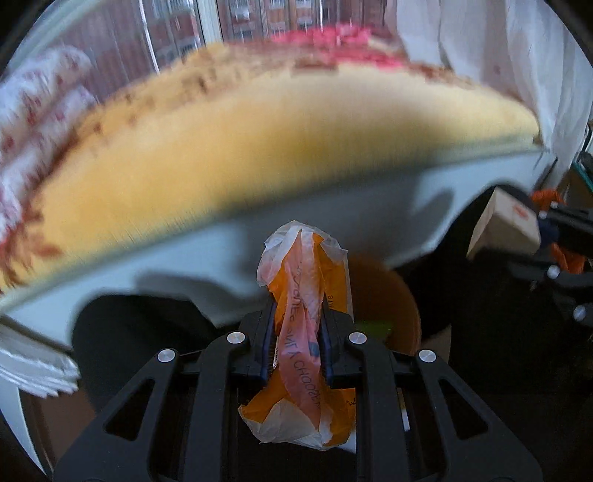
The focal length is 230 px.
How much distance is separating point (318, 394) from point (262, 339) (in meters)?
0.029

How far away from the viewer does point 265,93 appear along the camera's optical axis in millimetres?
205

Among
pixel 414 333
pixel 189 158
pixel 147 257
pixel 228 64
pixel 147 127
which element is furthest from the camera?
pixel 228 64

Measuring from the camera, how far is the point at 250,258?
32.0cm

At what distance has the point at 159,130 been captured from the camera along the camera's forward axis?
0.188 m

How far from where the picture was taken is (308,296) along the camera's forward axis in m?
0.088

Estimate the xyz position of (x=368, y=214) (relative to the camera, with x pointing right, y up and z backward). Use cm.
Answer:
(10.5, 4.0, -33.0)

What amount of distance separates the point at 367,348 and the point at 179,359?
0.066 m

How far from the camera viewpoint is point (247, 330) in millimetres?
83

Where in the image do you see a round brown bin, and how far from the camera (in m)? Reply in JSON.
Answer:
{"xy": [393, 297], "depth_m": 0.364}

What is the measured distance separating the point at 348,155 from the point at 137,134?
0.786ft

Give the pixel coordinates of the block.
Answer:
(504, 226)

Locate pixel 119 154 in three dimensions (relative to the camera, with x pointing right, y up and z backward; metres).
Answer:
(-0.185, 0.090, -0.170)

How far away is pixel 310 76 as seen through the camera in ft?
1.010

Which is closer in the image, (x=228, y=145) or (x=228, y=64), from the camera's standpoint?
(x=228, y=145)

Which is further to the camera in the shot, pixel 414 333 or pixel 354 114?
pixel 414 333

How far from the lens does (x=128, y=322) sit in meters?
0.140

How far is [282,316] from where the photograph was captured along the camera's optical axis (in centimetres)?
8.5

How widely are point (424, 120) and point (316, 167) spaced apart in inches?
5.10
